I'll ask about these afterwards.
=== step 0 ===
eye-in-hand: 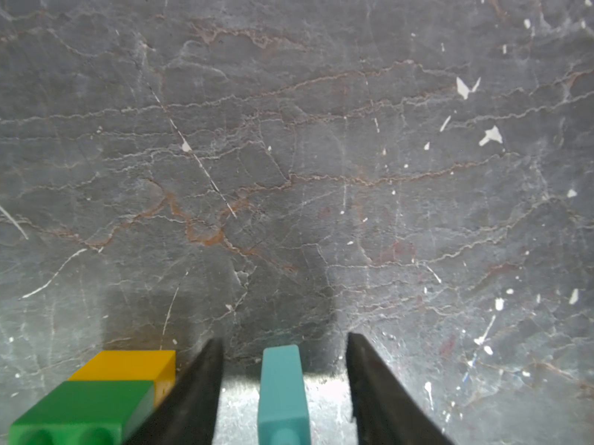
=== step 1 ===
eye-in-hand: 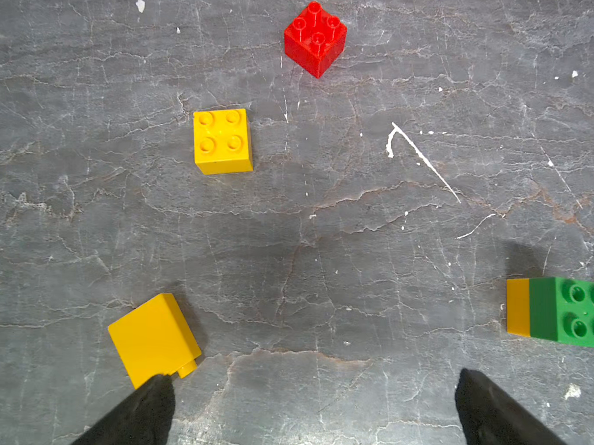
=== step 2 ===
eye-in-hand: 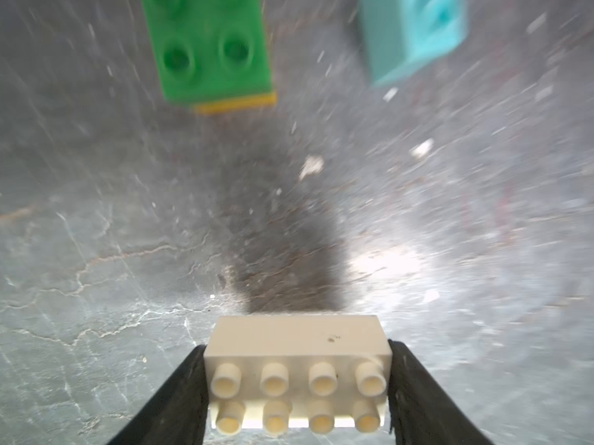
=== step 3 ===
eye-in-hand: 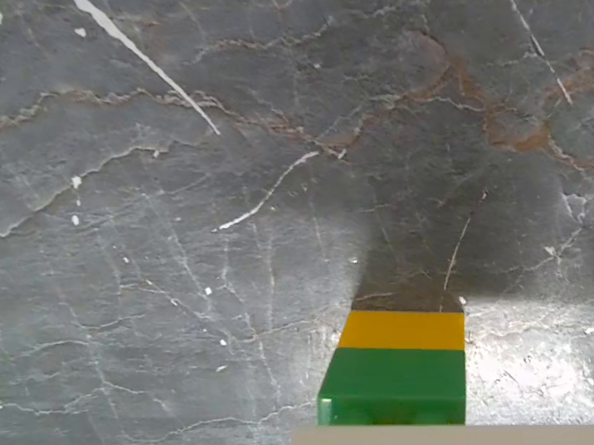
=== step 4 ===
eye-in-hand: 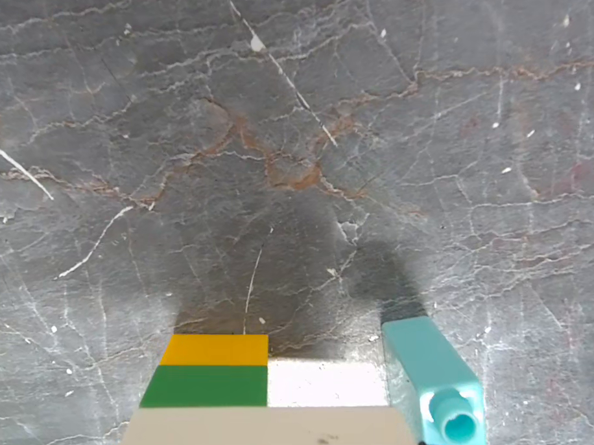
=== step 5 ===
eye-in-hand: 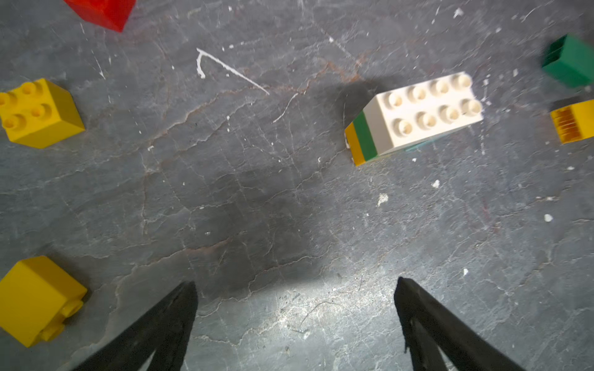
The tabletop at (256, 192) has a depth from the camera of 16.5 centimeters.
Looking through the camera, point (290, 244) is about 16.2 centimeters away.
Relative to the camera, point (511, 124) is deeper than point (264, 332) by 4.7 centimeters.
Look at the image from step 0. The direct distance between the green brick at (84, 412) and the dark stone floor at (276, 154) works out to 10.3 centimeters.
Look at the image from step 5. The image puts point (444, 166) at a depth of 18.5 centimeters.
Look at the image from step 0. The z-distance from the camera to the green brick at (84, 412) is 7.2 centimeters.
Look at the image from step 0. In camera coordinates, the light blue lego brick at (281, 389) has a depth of 8.4 centimeters.
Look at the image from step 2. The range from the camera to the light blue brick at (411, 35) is 7.3 centimeters.
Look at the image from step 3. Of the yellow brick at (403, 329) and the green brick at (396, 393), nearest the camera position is the green brick.
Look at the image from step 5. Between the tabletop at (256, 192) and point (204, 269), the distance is 6.5 centimeters.
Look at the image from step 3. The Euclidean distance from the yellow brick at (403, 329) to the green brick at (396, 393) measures 2.5 centimeters.
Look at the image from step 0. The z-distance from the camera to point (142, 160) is 10.4 centimeters.
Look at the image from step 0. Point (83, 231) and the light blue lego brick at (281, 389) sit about 10.1 centimeters from each other.
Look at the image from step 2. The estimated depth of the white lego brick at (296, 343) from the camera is 8.9 centimeters.
